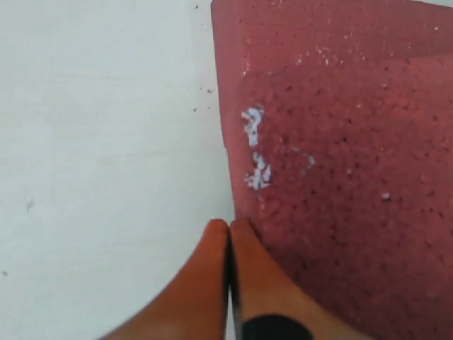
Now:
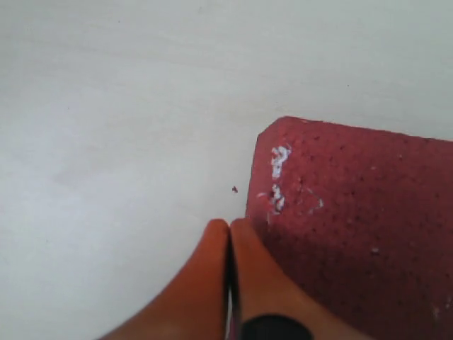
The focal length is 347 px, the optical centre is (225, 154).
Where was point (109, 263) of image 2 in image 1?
out of view
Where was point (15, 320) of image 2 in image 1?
out of view
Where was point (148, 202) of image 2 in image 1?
out of view
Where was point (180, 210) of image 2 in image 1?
out of view
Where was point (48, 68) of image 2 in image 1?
out of view
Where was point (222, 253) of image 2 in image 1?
on the gripper
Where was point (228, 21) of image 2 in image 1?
out of view
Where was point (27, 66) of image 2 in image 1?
out of view
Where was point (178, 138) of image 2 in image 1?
out of view
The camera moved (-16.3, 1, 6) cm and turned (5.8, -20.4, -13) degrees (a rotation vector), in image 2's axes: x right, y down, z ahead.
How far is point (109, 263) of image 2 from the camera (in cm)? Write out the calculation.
Match in image 1: out of view, so can't triangulate
Depth ≈ 16.5 cm
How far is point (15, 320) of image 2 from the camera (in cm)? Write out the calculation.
Match in image 1: out of view, so can't triangulate
Depth ≈ 15.9 cm
